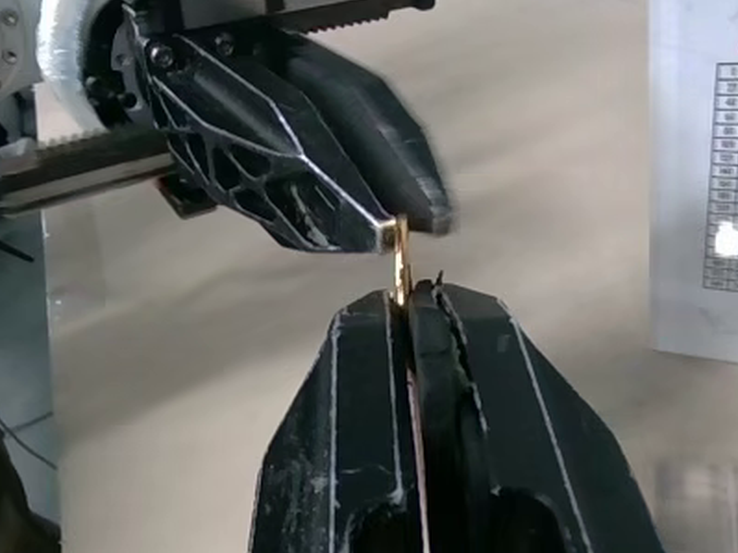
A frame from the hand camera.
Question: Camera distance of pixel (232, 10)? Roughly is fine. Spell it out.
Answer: fifteen centimetres

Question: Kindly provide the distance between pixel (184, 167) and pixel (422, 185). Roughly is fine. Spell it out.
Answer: seven centimetres

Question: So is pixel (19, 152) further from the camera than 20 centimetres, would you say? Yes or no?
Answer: no

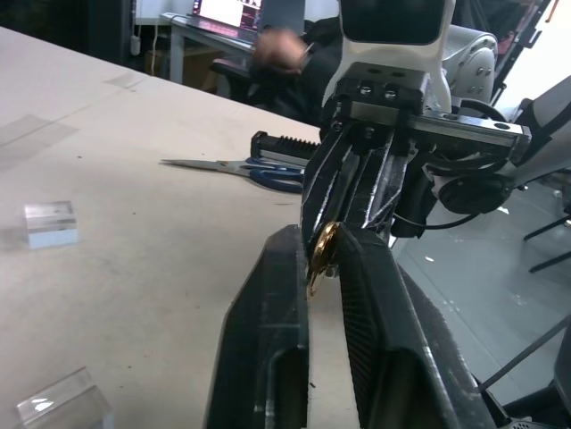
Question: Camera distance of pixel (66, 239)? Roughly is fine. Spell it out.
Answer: twenty-five centimetres

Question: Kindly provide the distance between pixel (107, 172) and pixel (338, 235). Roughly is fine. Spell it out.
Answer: thirty-one centimetres

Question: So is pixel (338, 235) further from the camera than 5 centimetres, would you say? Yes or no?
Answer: yes

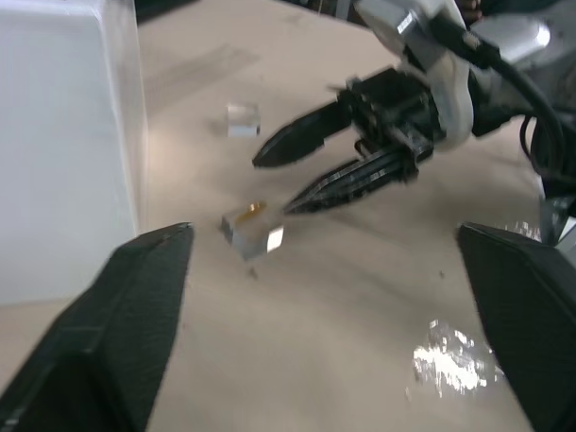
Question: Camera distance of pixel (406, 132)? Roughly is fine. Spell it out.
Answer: twenty centimetres

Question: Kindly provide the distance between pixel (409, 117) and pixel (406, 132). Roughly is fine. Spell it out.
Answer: one centimetre

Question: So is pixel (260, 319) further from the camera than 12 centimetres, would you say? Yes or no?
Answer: yes

